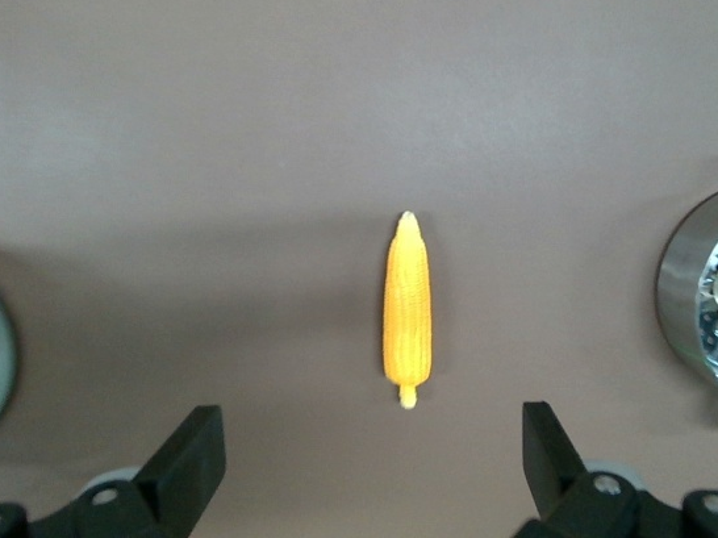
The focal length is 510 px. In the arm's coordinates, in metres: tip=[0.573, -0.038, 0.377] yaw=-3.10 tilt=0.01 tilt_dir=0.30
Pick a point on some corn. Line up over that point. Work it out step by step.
Corn: pixel (406, 340)
Where the gripper would land: (396, 241)
Gap right in the image ≈ 0.009 m
Gap up in the image ≈ -0.100 m
Image right, in the arm's axes = (cos(yaw), sin(yaw)) = (cos(-3.10), sin(-3.10)) = (-0.999, -0.042)
Image up, in the arm's axes = (-sin(yaw), cos(yaw)) = (0.042, -0.999)
Move = gap right * image right + gap up * image up = 0.009 * (-0.999, -0.042) + (-0.100) * (0.042, -0.999) = (-0.013, 0.100) m
New position = tip + move = (0.573, -0.038) + (-0.013, 0.100) = (0.560, 0.062) m
Length of the move = sqrt((-0.013)^2 + 0.100^2) = 0.101 m
Lined up already (within 0.02 m)? 0.101 >= 0.02, so no
